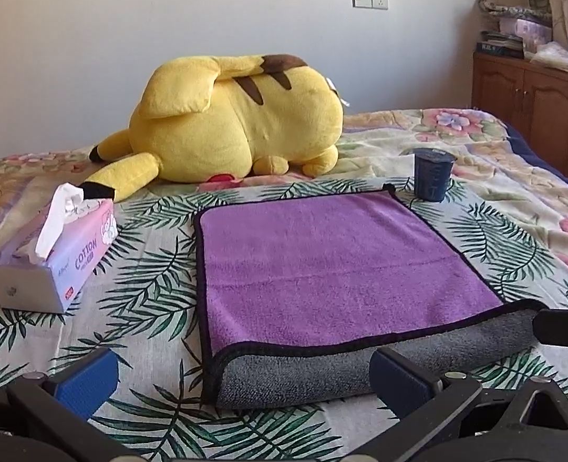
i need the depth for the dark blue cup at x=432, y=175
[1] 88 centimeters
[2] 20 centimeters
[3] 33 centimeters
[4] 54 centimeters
4
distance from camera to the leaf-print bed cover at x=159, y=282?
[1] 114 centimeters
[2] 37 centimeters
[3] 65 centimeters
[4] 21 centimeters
2
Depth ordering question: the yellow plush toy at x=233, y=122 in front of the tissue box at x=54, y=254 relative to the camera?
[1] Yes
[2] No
2
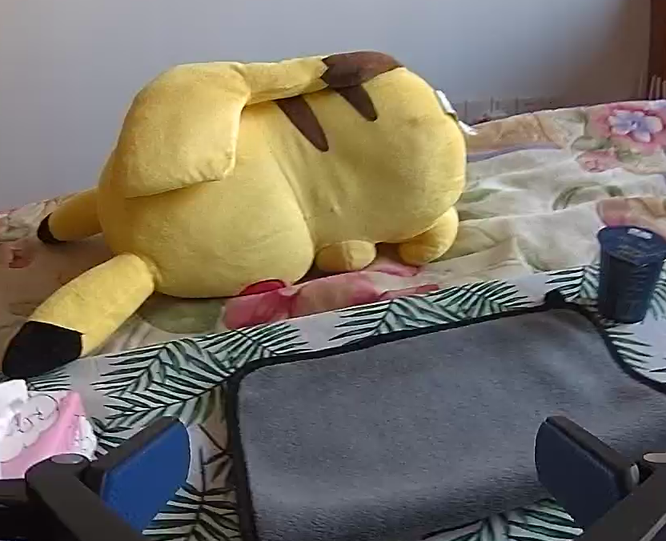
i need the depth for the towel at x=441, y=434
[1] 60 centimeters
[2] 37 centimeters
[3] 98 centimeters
2
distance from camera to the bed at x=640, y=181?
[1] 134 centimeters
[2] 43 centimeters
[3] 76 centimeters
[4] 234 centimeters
3
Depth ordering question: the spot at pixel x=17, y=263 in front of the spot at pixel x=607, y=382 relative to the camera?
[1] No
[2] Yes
1
